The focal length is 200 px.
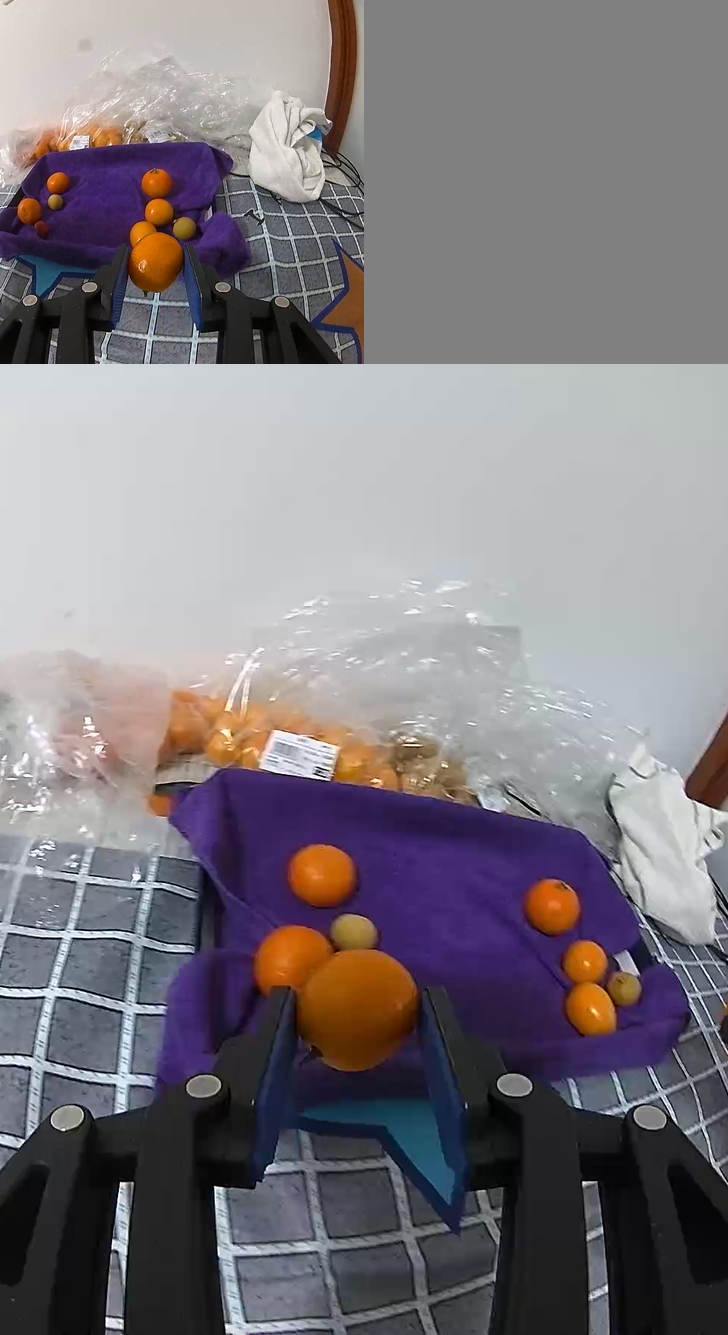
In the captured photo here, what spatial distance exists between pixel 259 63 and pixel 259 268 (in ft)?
1.410

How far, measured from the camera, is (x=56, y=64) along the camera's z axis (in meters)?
0.361

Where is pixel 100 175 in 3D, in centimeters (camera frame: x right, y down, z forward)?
(-14.2, -1.4, 32.9)

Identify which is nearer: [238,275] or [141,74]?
[238,275]

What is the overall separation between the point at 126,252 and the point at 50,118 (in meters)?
0.533

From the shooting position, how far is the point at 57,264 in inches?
7.89

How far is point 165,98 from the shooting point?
0.387 metres

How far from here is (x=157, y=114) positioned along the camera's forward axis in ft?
1.282

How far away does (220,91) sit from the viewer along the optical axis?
1.110 ft

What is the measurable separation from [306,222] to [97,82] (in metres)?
0.479

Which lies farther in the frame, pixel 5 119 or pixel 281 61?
pixel 5 119

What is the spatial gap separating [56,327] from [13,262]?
246 millimetres

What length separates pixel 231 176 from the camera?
0.325m

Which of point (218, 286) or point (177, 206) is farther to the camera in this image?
point (177, 206)

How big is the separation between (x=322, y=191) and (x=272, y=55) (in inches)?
12.67

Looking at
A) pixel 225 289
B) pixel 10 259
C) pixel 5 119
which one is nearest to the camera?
pixel 225 289

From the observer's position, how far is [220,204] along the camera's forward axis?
0.278m

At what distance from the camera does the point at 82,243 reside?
0.740 ft

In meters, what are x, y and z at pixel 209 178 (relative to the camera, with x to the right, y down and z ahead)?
(0.038, -0.005, 0.269)

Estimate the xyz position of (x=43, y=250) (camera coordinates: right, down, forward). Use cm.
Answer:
(-16.8, 8.3, 19.1)

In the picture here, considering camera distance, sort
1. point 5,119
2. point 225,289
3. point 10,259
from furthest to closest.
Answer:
point 5,119 > point 10,259 > point 225,289

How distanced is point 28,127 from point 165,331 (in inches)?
24.80

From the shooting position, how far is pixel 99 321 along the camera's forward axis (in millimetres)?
54
